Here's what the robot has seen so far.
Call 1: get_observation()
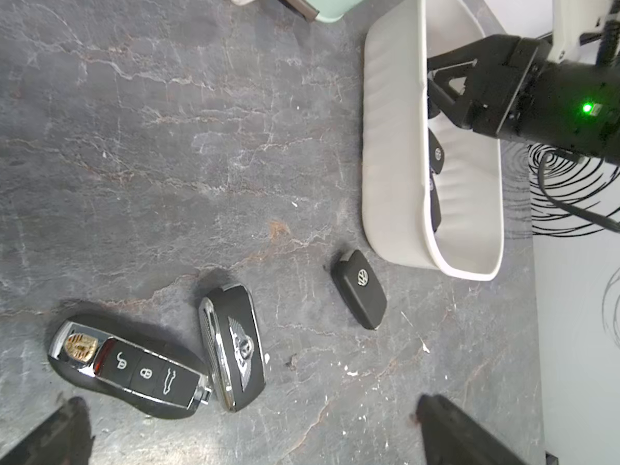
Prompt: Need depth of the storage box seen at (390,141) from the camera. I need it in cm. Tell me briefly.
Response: It's about 29.6 centimeters away.

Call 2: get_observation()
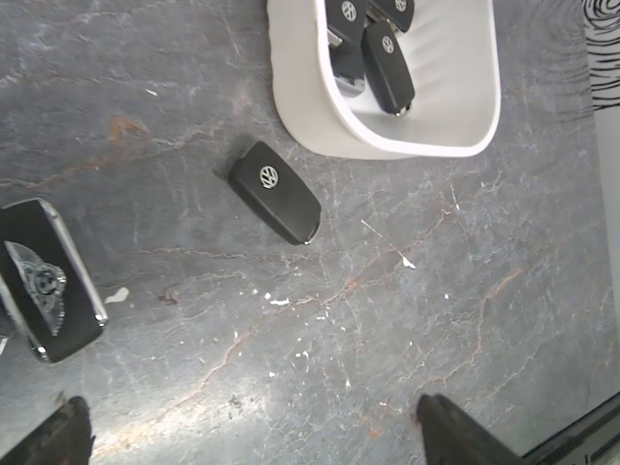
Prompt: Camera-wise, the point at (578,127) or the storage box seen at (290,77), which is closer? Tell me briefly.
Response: The storage box seen at (290,77) is the nearer one.

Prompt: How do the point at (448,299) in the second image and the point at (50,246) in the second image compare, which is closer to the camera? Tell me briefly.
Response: The point at (50,246) in the second image is closer.

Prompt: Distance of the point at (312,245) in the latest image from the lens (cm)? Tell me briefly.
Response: Maybe 24.2 centimeters.

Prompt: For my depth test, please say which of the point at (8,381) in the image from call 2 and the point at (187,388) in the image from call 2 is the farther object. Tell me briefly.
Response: I think the point at (187,388) in the image from call 2.

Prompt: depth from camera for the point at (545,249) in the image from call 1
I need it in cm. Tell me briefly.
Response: The depth is 75.7 centimeters.

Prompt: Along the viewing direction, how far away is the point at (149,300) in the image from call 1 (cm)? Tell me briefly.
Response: Depth: 17.6 centimeters.

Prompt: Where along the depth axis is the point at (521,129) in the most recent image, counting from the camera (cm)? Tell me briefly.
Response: Approximately 42.8 centimeters.

